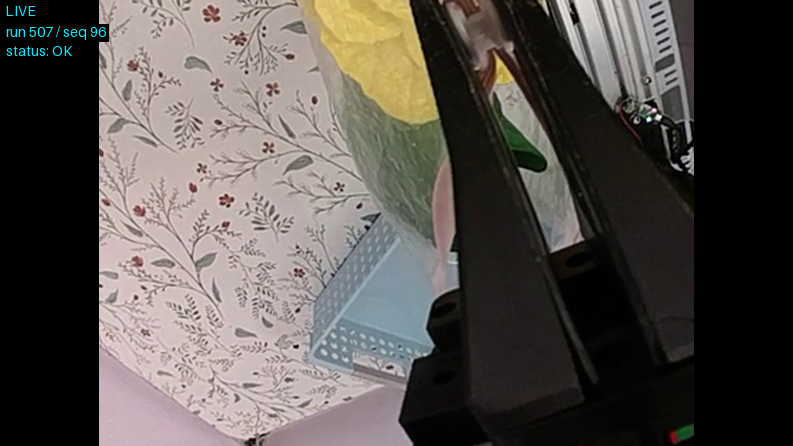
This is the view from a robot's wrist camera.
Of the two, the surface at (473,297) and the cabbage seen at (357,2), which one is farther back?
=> The cabbage seen at (357,2)
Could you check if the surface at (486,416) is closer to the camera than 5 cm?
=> No
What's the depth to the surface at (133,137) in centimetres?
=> Approximately 44.5 cm
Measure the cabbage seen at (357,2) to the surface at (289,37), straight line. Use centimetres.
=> Approximately 25.8 cm
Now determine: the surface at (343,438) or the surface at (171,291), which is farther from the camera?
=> The surface at (343,438)
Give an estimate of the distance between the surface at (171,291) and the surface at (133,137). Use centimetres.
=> Approximately 20.8 cm
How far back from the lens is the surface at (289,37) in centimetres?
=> Approximately 41.4 cm
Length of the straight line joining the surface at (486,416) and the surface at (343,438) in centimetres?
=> Approximately 77.6 cm
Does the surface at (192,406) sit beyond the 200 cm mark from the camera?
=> No
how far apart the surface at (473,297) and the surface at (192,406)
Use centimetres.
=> Approximately 77.5 cm
